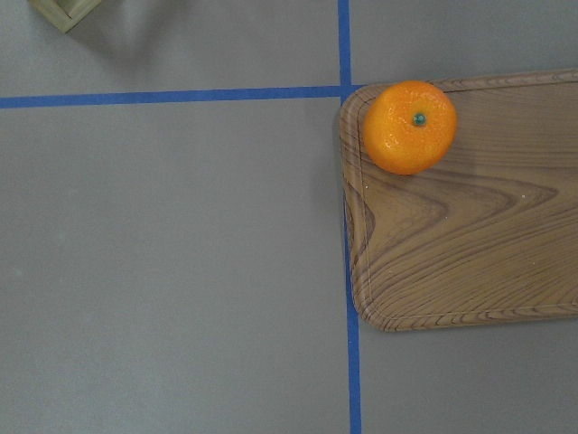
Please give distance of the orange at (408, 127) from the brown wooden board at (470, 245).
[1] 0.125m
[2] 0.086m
[1]
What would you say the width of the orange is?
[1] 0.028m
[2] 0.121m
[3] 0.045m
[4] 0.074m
[4]
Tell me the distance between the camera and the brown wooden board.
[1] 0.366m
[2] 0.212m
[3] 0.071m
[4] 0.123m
[1]
